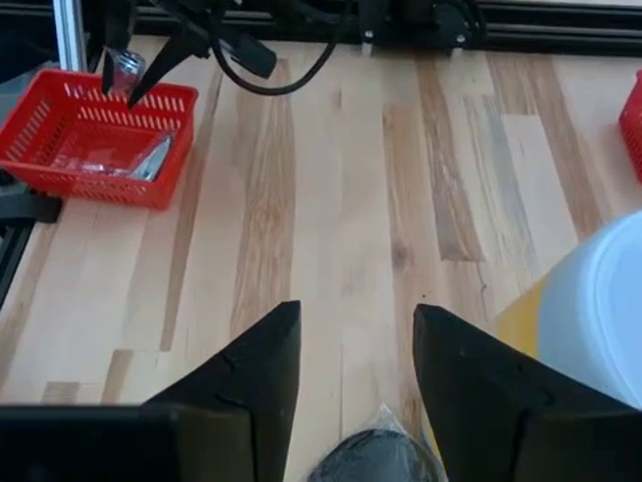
**How far is the dark-filled packet near (376,454) from where the picture was taken? Report lengths in centimetres. A rough figure will do. Tell me briefly.**
About 30 cm from the camera.

**How far is the spot at (292,386) from me, looking through this camera? Report lengths in centimetres. A rough figure will do. Tell me briefly.**
I'd say 9 cm.

**distance from the dark-filled packet near (376,454) to the spot at (325,101)? Report lengths in centimetres. A rough figure will do. Tell me briefly.**
About 35 cm apart.

